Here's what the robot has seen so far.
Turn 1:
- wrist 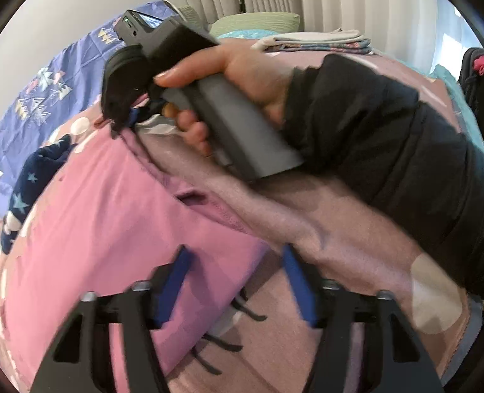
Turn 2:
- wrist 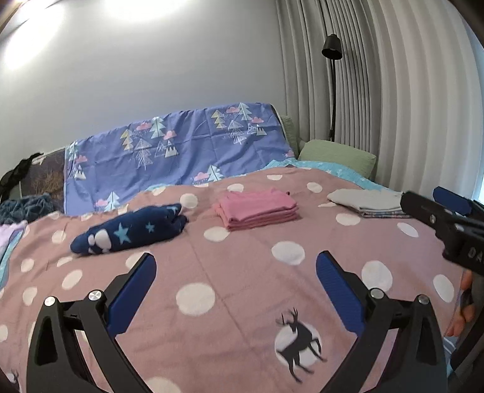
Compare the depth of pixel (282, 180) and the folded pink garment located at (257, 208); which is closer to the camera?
folded pink garment located at (257, 208)

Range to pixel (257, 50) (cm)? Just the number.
127.5

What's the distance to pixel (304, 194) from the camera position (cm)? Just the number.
74.3

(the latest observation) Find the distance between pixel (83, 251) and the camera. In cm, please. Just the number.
42.8

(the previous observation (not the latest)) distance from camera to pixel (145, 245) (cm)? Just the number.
11.8

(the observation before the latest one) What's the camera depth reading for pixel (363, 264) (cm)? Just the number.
9.4

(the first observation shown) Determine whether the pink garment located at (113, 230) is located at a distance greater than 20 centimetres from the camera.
No.

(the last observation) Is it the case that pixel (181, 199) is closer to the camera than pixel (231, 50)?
Yes.

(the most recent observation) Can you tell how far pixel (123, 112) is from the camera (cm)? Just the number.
100.0

